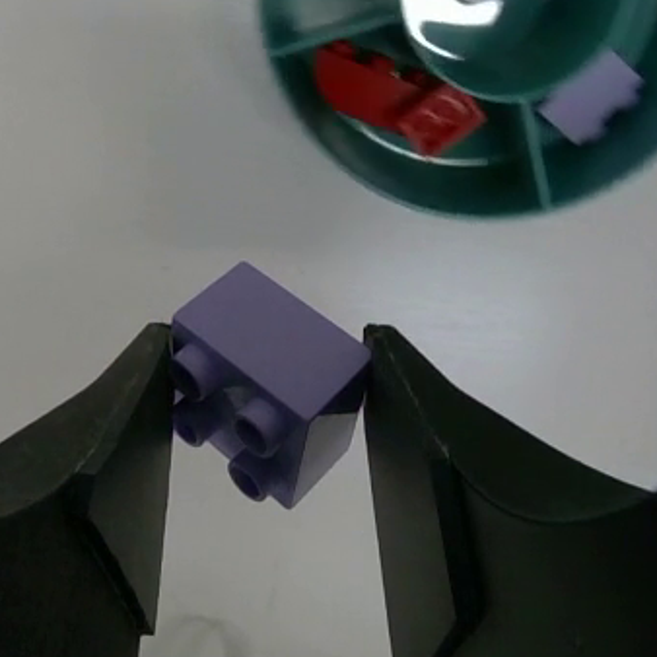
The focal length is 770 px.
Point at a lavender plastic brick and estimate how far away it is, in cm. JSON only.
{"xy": [267, 374], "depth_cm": 12.7}
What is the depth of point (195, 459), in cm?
40.3
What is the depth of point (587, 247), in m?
0.348
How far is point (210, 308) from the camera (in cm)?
13.5
